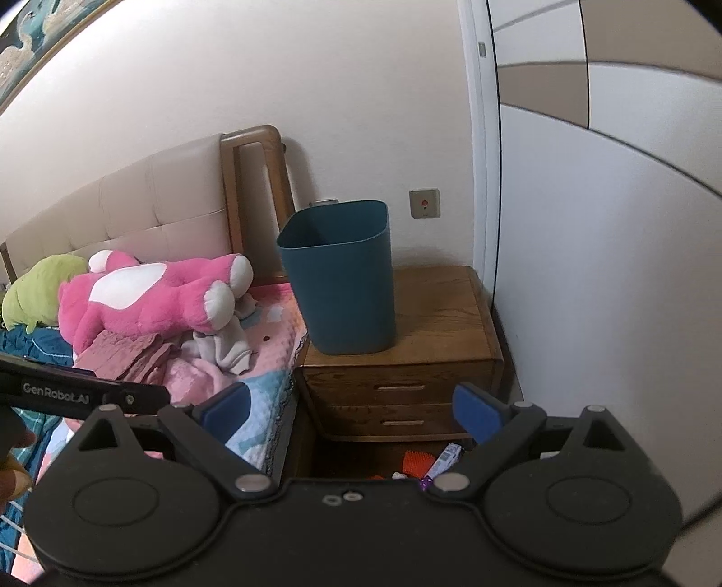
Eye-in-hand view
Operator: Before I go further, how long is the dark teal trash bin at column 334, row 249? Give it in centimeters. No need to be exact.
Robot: 34
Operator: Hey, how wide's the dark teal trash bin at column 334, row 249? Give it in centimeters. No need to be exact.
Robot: 20
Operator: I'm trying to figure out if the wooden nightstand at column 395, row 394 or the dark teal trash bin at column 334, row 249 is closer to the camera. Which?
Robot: dark teal trash bin
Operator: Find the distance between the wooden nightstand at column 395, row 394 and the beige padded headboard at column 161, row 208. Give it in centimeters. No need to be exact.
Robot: 84
